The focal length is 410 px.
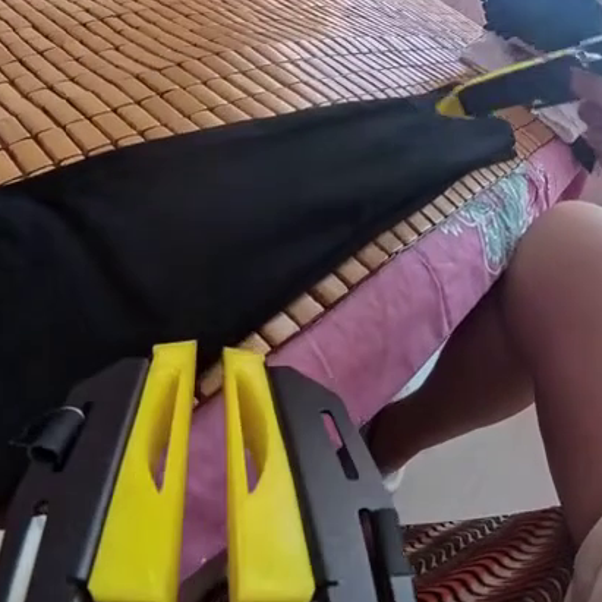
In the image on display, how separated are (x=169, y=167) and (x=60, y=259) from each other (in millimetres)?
145

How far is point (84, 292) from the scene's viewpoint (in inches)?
10.67

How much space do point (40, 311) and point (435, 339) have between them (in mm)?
386

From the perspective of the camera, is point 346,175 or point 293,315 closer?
point 293,315

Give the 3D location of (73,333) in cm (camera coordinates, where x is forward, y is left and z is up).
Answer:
(25.3, 15.5, -2.0)

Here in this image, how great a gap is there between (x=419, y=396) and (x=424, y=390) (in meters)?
0.022

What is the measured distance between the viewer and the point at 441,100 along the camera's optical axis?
0.680 m

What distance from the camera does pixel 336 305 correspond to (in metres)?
0.360

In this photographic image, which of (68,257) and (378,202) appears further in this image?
(378,202)

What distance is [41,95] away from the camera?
0.411 meters

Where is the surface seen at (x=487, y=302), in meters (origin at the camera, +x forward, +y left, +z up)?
(0.628, -0.294, 0.003)

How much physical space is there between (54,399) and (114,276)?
104mm

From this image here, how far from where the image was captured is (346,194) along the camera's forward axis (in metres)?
0.434

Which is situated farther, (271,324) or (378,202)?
(378,202)

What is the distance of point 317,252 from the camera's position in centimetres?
37.7

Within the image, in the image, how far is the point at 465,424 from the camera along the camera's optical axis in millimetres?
756

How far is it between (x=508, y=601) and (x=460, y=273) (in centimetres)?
36.1

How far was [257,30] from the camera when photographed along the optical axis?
656mm

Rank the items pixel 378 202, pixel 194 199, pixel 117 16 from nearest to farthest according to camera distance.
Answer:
pixel 194 199, pixel 378 202, pixel 117 16

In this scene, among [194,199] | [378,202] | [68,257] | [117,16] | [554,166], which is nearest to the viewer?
[68,257]

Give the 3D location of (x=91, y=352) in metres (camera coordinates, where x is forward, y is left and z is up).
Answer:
(0.252, 0.141, -0.033)

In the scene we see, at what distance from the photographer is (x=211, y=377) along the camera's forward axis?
0.911ft

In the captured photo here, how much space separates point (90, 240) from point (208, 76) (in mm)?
343
